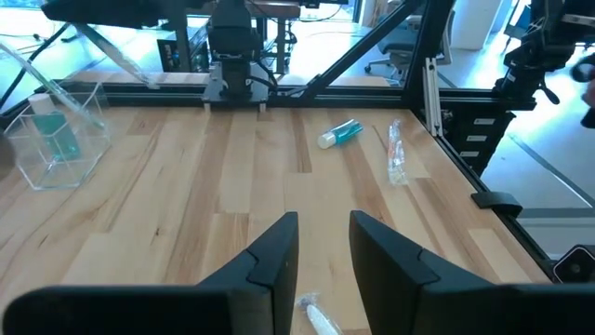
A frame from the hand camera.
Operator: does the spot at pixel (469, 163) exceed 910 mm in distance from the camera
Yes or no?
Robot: no
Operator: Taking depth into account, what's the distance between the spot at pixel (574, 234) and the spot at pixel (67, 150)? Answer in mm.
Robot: ~2056 mm
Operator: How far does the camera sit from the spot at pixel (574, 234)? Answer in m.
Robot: ~1.502 m
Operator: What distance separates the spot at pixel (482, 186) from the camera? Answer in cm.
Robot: ~43.3 cm
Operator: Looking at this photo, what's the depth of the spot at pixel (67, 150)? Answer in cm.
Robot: ~42.3 cm
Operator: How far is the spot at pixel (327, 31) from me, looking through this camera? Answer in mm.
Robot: ~3790 mm
